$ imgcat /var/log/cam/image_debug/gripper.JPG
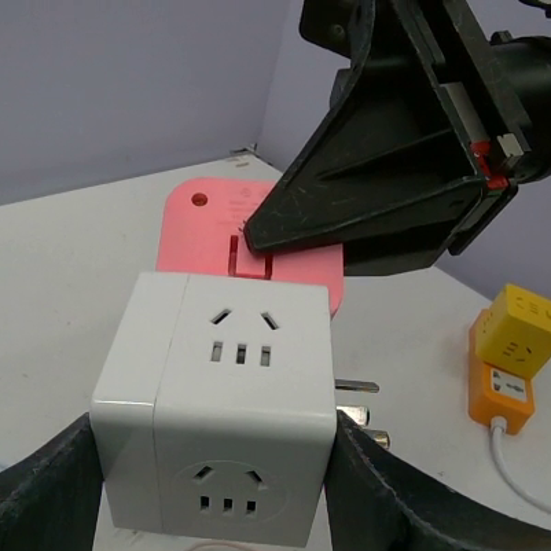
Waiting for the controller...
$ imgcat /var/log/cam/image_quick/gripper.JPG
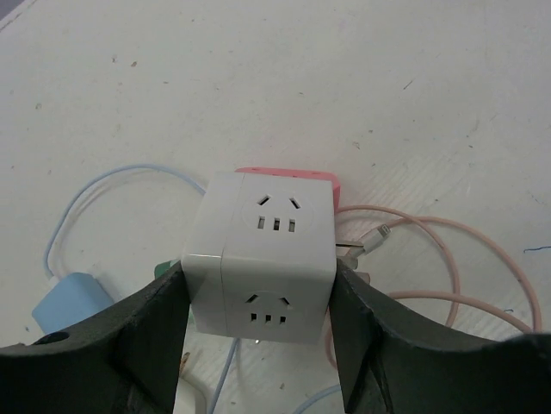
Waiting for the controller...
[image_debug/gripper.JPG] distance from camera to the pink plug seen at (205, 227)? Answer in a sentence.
Relative to the camera, the pink plug seen at (205, 227) sits at a depth of 0.193 meters.
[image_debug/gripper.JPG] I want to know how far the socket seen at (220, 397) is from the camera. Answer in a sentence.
The distance from the camera to the socket seen at (220, 397) is 0.126 meters.
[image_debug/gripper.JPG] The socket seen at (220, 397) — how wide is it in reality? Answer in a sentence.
The true width of the socket seen at (220, 397) is 0.057 meters.
